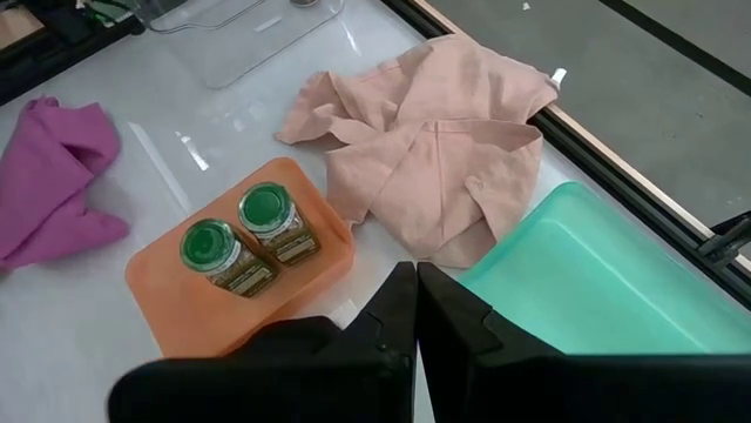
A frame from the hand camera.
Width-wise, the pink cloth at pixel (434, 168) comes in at 284 millimetres.
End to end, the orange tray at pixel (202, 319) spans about 188 millimetres.
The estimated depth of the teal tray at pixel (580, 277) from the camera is 373 millimetres.
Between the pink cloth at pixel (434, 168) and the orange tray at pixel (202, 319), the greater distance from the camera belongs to the pink cloth.
